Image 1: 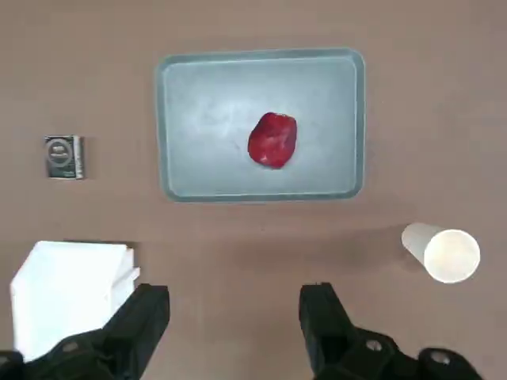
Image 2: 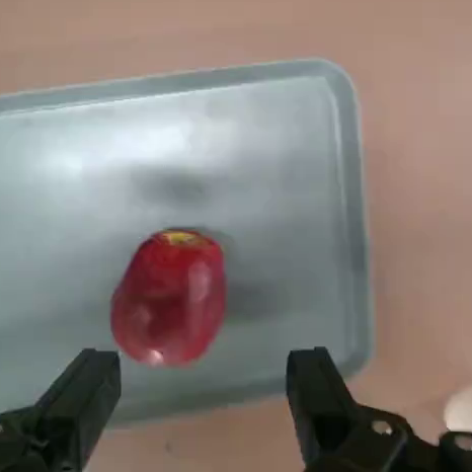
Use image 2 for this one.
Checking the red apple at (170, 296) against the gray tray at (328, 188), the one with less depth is the red apple.
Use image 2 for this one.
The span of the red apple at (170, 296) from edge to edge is 7.1 cm.
